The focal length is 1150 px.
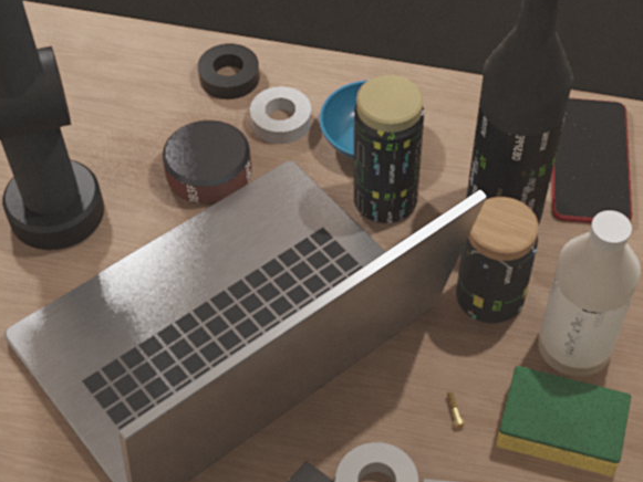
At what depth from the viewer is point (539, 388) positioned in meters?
0.961

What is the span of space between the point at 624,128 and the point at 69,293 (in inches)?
22.57

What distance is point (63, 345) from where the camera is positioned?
1018 mm

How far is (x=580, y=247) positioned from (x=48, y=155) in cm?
46.6

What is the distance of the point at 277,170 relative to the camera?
113.1 centimetres

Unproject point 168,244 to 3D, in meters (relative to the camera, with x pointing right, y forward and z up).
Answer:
(-0.143, 1.080, -0.004)

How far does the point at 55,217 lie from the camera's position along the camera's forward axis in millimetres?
1073

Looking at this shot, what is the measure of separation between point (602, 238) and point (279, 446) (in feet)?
1.055

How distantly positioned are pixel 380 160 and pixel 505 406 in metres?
0.244

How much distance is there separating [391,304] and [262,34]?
795 mm

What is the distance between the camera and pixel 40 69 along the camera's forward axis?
95.5 centimetres

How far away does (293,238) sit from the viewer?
3.550 feet

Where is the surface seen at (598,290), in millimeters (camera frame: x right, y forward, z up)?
(219, 899, -39)

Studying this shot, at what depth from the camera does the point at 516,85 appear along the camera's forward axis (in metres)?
0.935

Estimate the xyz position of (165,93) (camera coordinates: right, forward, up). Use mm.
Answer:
(-163, 1211, 155)

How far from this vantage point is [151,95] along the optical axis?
120.9cm

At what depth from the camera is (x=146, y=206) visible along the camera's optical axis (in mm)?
1123

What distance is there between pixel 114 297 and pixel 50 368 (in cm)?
8.7
